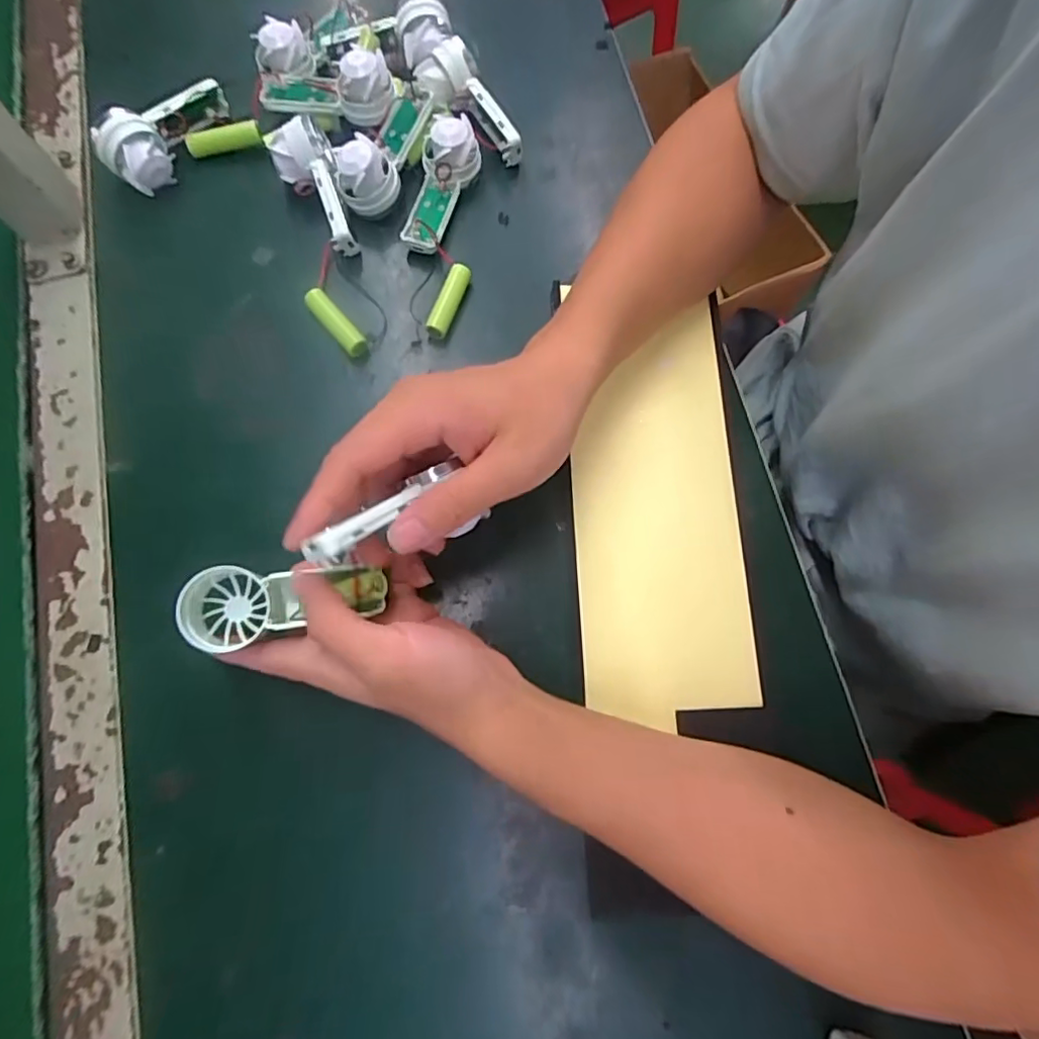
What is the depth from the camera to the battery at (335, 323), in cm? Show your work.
Opposite edges: (308, 291), (364, 354)
Actual size parallel to the image plane ~ 5.5 cm
Apparent size = sqrt((364 - 308)**2 + (354 - 291)**2) = 84 px
Focal length ~ 580 px
Distance = focal length * actual size / apparent size = 580 * 5.5 / 84 = 38.0 cm
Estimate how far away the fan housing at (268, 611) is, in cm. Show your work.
Opposite edges: (175, 623), (385, 571)
Actual size parallel to the image plane ~ 10.7 cm
Apparent size = sqrt((385 - 175)**2 + (623 - 571)**2) = 216 px
Distance = focal length * actual size / apparent size = 580 * 10.7 / 216 = 28.7 cm
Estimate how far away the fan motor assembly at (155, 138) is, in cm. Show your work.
Opposite edges: (212, 77), (123, 181)
Actual size parallel to the image plane ~ 9.3 cm
Apparent size = sqrt((212 - 123)**2 + (181 - 77)**2) = 137 px
Distance = focal length * actual size / apparent size = 580 * 9.3 / 137 = 39.4 cm
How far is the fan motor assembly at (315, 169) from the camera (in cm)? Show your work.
Opposite edges: (288, 121), (350, 257)
Actual size parallel to the image plane ~ 10.0 cm
Apparent size = sqrt((350 - 288)**2 + (257 - 121)**2) = 149 px
Distance = focal length * actual size / apparent size = 580 * 10.0 / 149 = 38.9 cm
